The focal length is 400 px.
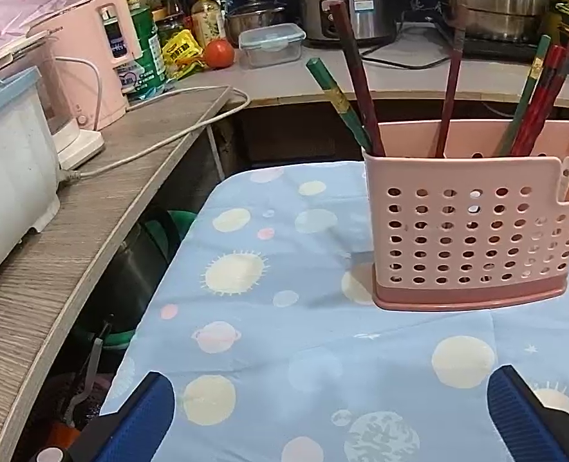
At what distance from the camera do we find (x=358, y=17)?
82.1 cm

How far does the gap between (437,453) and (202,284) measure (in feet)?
0.89

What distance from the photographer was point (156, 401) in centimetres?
9.9

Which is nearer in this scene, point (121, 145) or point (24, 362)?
point (24, 362)

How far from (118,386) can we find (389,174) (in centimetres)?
28.7

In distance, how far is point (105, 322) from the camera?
549 mm

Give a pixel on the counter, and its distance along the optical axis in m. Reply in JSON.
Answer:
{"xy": [42, 300], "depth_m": 0.322}

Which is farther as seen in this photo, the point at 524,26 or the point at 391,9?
the point at 391,9

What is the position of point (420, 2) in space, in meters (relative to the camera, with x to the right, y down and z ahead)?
(0.397, -0.716, 1.028)

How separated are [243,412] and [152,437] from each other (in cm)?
19.9

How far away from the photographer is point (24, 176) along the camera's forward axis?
0.36m

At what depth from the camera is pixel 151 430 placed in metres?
0.09

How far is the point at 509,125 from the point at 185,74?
2.666 feet

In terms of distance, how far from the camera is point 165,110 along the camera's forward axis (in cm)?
65.5

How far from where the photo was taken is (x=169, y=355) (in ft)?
1.09

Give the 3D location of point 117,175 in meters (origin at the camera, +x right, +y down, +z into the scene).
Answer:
(-0.221, -0.075, 0.487)

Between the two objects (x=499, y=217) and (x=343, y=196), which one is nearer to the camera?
(x=499, y=217)

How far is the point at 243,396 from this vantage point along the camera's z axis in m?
0.29
